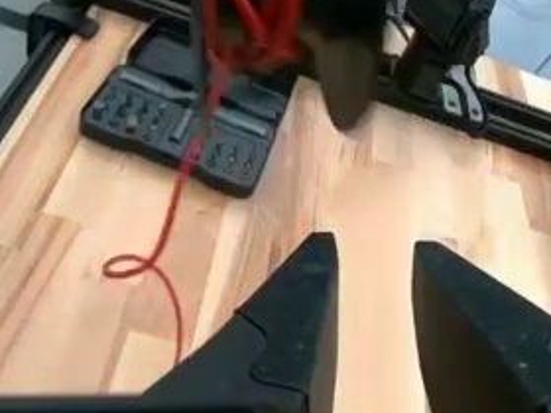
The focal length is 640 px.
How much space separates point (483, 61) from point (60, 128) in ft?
1.82

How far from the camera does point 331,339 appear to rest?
8.4cm

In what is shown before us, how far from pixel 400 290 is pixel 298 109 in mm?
221

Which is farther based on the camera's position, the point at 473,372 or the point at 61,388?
the point at 61,388

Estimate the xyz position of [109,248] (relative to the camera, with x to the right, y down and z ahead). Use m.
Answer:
(-0.121, 0.030, 0.482)

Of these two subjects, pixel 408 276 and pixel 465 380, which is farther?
pixel 408 276

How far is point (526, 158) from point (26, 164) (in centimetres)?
53.4

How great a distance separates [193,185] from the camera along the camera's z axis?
545mm

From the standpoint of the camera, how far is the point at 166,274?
19.00 inches

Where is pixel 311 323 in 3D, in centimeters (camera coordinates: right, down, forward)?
(0.4, 1.3, 7.4)

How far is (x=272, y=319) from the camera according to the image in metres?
0.07

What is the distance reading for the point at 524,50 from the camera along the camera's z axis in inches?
70.35

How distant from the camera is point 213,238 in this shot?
515 millimetres

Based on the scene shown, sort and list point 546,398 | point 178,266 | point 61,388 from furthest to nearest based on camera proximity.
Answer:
point 178,266 → point 61,388 → point 546,398

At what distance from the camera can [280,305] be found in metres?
0.08

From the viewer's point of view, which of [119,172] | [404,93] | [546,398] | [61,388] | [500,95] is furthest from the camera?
[500,95]

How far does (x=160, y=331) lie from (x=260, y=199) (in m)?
0.15

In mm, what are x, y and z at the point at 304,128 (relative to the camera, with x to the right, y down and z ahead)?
(29, -79, 635)

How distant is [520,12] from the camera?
1.71 meters

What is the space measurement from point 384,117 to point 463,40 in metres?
0.12

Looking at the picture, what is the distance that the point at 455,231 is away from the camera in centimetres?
60.9

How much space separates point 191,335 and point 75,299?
0.270 feet
